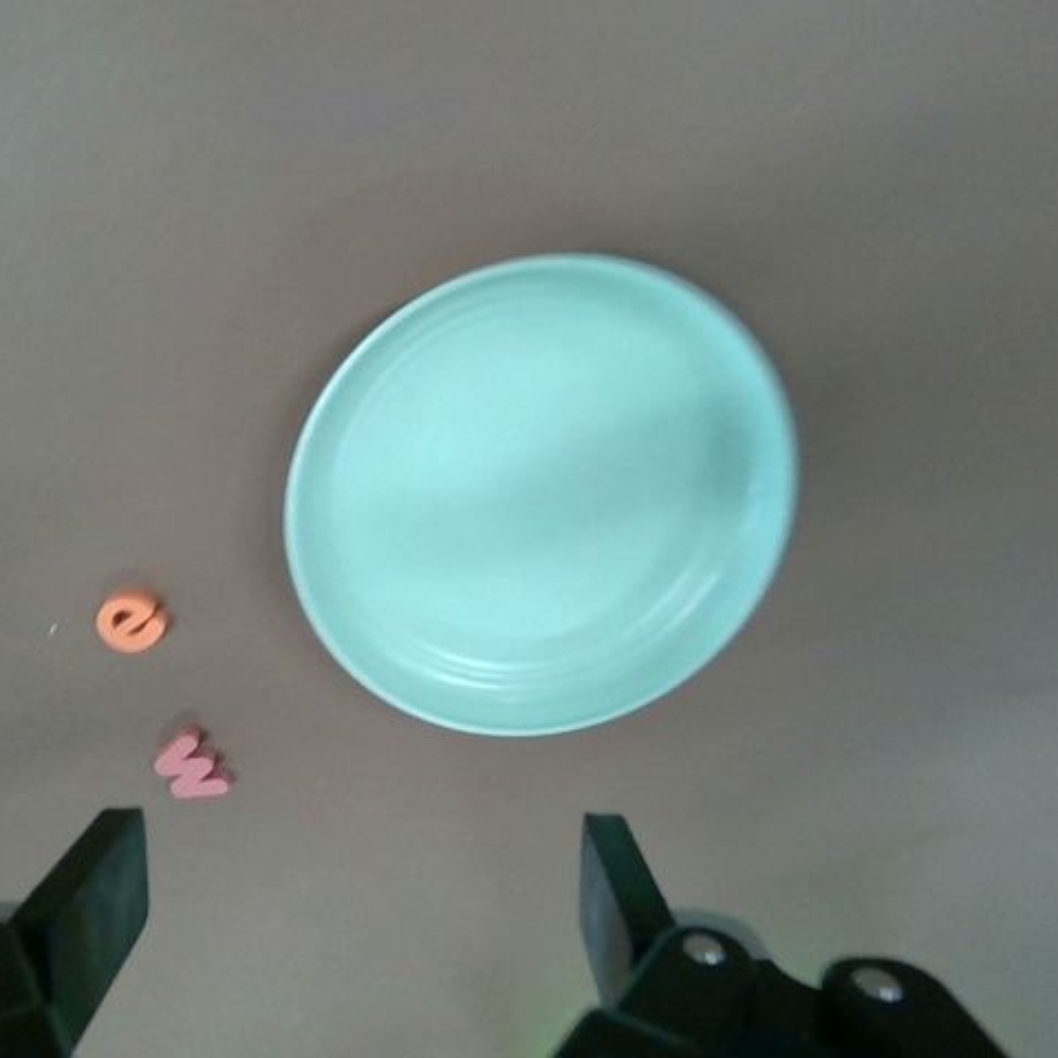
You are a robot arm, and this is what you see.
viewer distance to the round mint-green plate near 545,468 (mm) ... 344
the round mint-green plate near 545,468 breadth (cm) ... 20
